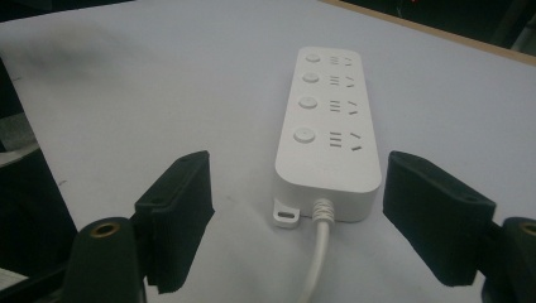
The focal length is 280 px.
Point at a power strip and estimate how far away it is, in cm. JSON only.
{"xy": [326, 160], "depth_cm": 17.5}
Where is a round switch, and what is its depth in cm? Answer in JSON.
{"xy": [304, 134], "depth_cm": 19.1}
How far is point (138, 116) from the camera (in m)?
0.256
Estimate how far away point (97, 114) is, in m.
0.258
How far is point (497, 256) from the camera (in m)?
0.063
